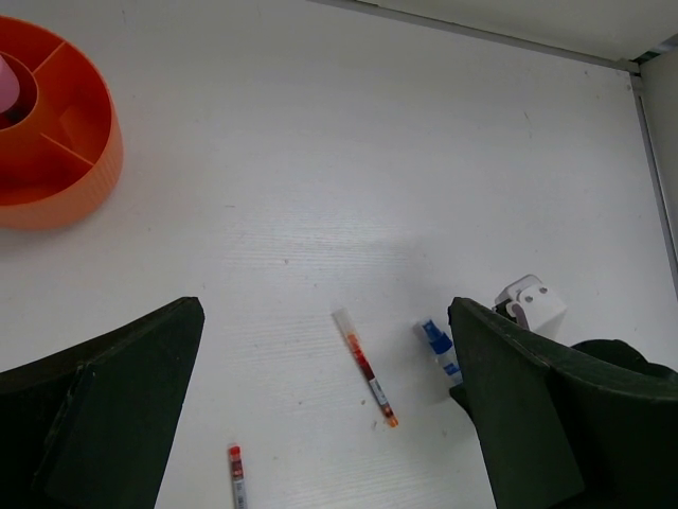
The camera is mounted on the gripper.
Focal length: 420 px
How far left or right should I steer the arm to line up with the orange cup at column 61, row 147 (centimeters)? Roughly 19.9 cm to the left for the orange cup at column 61, row 147.
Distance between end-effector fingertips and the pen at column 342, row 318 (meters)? Distance is 0.311 m.
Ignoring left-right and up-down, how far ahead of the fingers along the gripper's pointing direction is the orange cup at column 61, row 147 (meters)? Around 0.173 m to go.
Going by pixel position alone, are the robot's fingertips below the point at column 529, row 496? No.
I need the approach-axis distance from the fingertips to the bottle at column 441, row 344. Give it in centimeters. 14.0 cm in the pointing direction.
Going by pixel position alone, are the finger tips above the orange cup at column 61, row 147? No.
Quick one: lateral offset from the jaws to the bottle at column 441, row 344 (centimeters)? 11.9 cm to the right or so.
